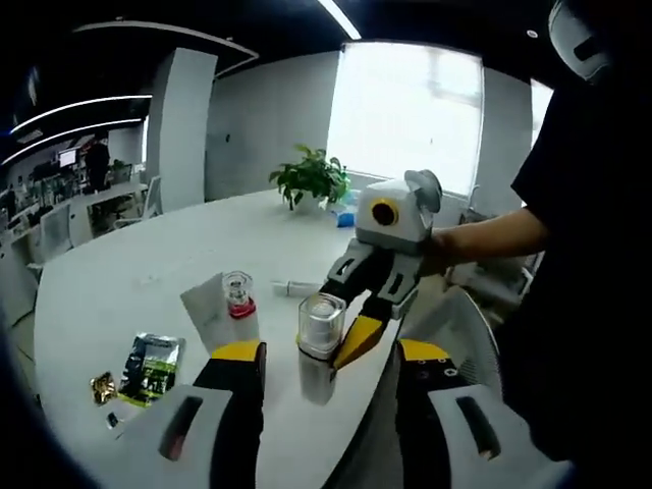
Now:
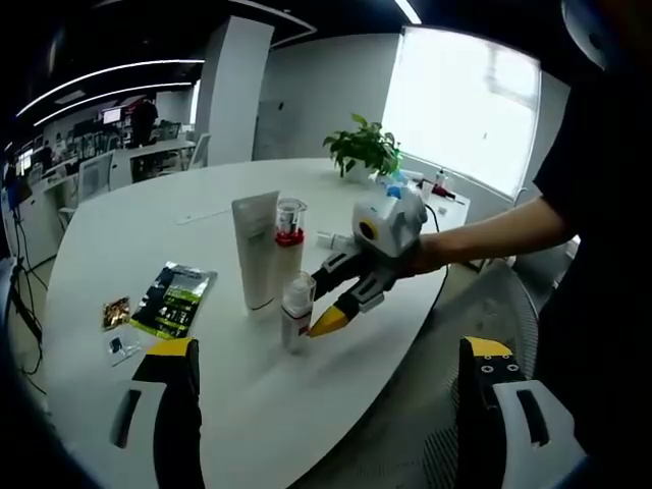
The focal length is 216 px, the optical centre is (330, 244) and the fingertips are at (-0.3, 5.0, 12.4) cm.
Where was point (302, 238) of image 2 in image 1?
[253, 308]
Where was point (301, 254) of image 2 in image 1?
[256, 320]
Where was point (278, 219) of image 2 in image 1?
[228, 295]
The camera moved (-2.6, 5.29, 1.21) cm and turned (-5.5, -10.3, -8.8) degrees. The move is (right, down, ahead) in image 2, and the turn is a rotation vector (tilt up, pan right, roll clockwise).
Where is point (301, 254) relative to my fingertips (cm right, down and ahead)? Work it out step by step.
Match in image 1: (256, 320)
Lens distortion: too large to triangulate
Depth ≈ 28.9 cm
Right of the camera = (x - centre x) × depth / focal length = (301 - 330) × 28.9 / 216 = -3.9 cm
Down from the camera = (y - centre y) × depth / focal length = (254 - 244) × 28.9 / 216 = 1.3 cm
Offset = (right, down, depth) - fingertips = (-3.9, 1.3, 28.9) - (-0.3, 5.0, 12.4) = (-3.6, -3.7, 16.5) cm
If I closed now, would that point be between the fingertips? no
